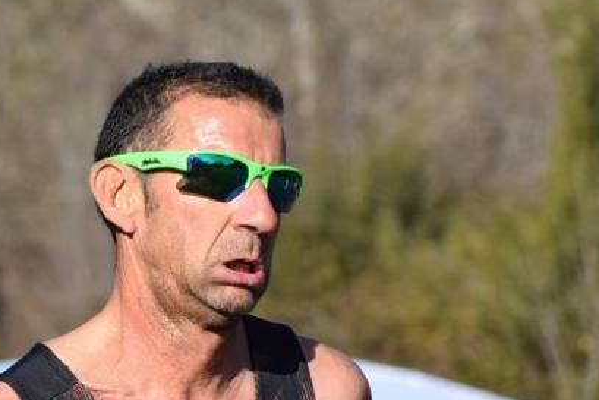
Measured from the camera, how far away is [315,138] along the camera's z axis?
5345cm

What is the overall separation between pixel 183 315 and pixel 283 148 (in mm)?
262

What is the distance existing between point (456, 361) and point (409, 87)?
32088 millimetres

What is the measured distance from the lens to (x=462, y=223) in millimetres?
46000

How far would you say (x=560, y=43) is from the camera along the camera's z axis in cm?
5971

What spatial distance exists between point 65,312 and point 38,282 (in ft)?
16.7

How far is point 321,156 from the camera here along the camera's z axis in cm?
4916

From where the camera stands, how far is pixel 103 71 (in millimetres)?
66728

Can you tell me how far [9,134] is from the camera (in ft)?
217

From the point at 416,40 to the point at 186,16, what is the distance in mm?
7235

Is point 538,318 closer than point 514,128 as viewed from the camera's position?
Yes

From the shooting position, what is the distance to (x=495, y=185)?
188ft

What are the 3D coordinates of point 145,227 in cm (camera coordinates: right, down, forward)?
(-21, 4, 622)

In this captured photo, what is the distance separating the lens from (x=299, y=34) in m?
61.6

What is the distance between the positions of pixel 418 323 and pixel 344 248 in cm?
427

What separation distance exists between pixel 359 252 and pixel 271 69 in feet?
57.7

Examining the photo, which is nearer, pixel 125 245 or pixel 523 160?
pixel 125 245

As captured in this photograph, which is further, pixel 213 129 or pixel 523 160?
pixel 523 160

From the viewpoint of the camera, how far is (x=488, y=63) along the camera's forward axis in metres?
74.1

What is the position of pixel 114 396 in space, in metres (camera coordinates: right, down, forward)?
(-0.24, 0.26, 6.11)

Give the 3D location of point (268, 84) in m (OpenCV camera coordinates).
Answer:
(-0.04, -0.16, 6.43)

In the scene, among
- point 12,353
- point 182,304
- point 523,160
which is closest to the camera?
point 182,304

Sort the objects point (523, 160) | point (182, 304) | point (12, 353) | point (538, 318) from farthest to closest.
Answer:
point (523, 160) → point (12, 353) → point (538, 318) → point (182, 304)
